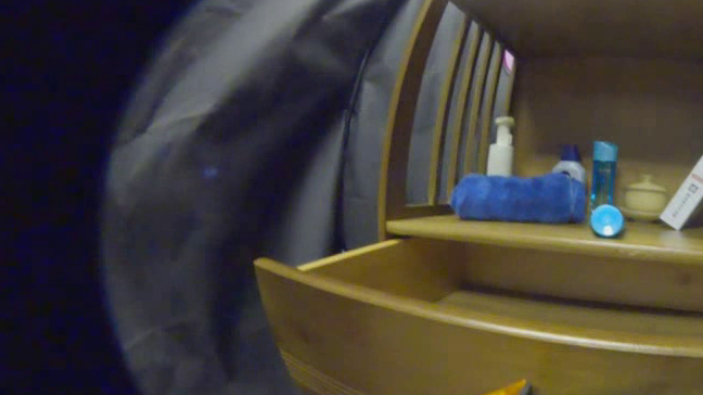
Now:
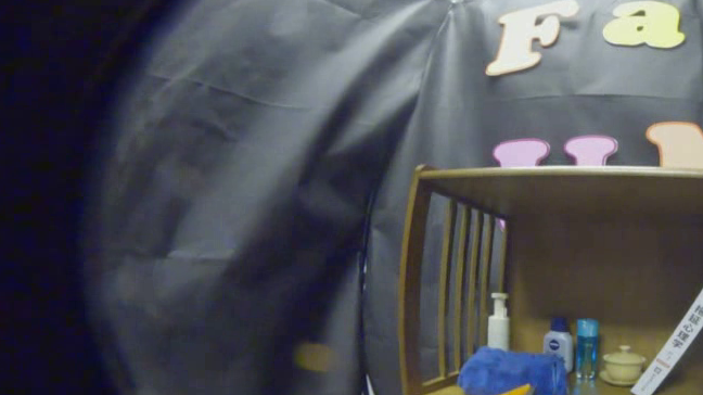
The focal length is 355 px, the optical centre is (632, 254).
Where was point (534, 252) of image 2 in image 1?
[544, 89]
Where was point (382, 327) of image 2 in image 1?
[363, 185]
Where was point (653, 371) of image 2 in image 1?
[687, 191]
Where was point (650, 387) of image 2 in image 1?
[684, 211]
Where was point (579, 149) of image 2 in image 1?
hidden
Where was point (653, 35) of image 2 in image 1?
out of view
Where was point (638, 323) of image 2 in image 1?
[659, 159]
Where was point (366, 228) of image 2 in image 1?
[356, 84]
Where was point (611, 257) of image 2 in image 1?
[630, 92]
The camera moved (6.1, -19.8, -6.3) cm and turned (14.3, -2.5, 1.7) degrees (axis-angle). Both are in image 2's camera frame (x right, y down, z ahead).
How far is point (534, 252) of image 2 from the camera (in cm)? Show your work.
Match in image 1: (544, 89)
Lens distortion: too large to triangulate
Estimated depth ≈ 75.6 cm
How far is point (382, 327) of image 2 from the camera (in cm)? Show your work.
Match in image 1: (363, 185)
Lens distortion: too large to triangulate
Estimated depth ≈ 68.2 cm
